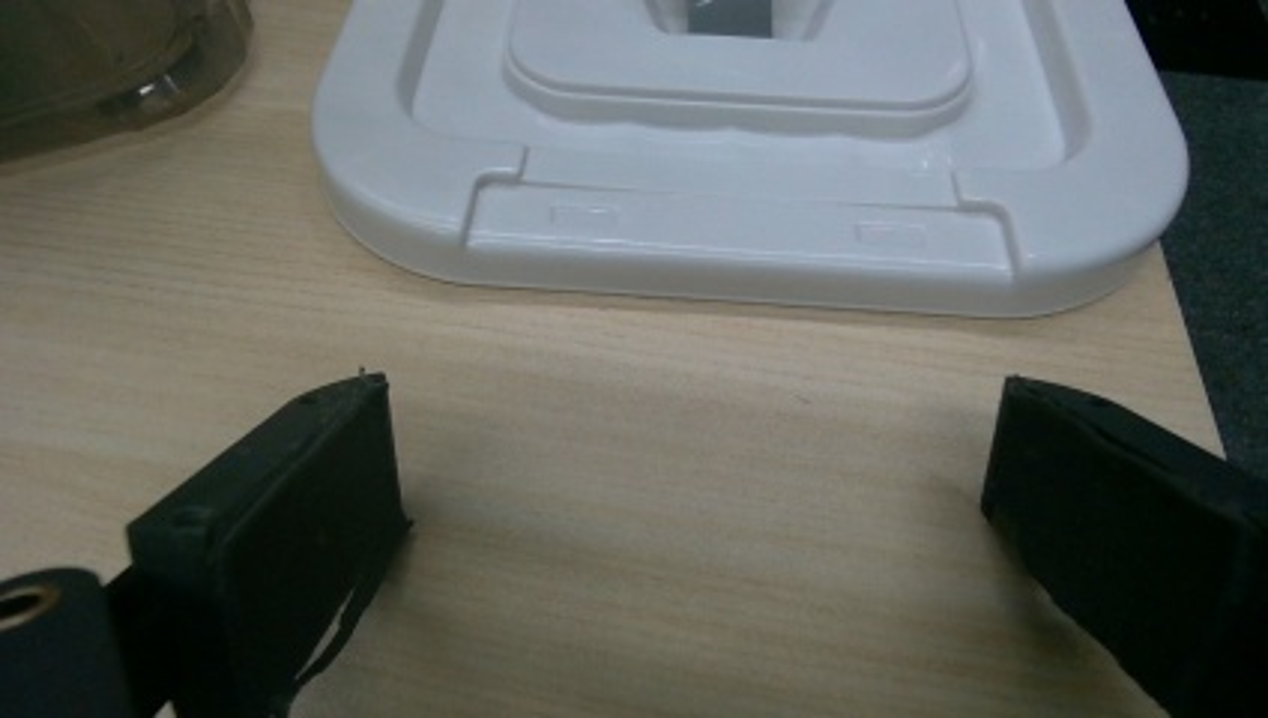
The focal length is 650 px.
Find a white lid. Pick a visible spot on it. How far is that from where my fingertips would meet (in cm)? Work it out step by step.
Where the fingertips would meet: pixel (684, 396), depth: about 11.2 cm
White lid: pixel (749, 148), depth: about 12.5 cm
Ahead = object depth - fingertip depth = 12.5 - 11.2 = 1.3 cm
Right of the fingertips: about 1.4 cm
Down from the fingertips: about -4.7 cm
Straight-line distance = sqrt(ahead^2 + right^2 + down^2) = sqrt(1.3^2 + 1.4^2 + (-4.7)^2) = 5.1 cm
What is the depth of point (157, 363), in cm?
10.9
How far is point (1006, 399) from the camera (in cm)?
7.9
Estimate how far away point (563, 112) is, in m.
0.128
